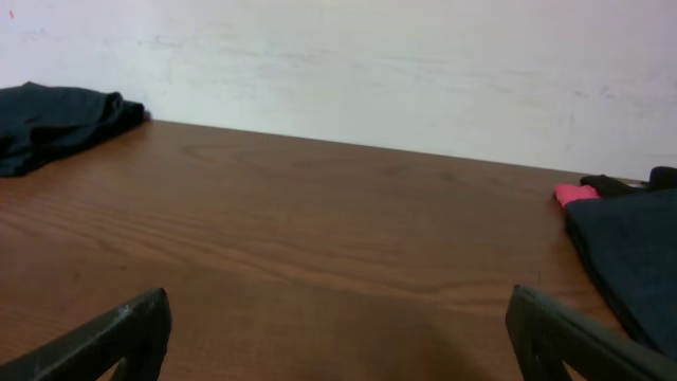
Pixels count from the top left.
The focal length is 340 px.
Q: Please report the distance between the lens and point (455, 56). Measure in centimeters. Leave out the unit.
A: 52.5
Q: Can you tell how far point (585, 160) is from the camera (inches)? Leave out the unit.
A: 22.3
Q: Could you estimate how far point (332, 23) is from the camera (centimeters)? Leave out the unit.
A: 53.2
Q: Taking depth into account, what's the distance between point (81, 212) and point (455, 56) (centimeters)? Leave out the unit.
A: 54.8
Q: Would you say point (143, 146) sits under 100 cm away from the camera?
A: Yes.
